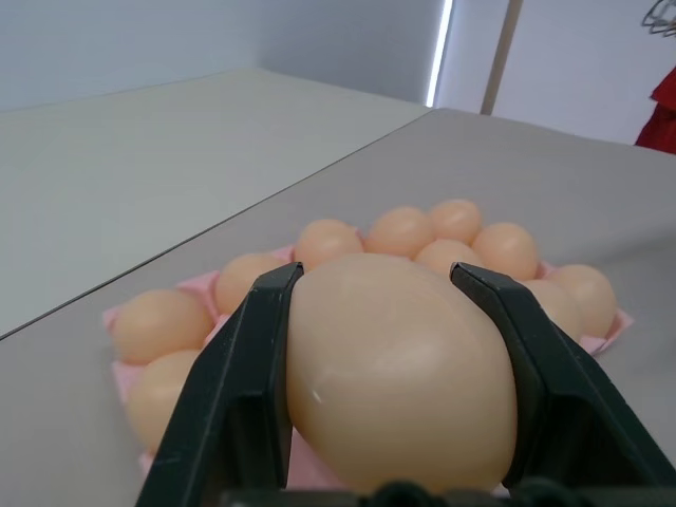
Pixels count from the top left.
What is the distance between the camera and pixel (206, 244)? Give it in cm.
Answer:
About 28.3 cm
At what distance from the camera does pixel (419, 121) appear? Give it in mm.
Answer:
About 591 mm
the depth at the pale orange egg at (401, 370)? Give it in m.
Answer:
About 0.066 m
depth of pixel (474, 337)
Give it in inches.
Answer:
About 2.8 in
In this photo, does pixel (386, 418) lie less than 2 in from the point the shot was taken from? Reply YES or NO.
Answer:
NO
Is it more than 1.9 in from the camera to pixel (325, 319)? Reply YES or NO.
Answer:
YES
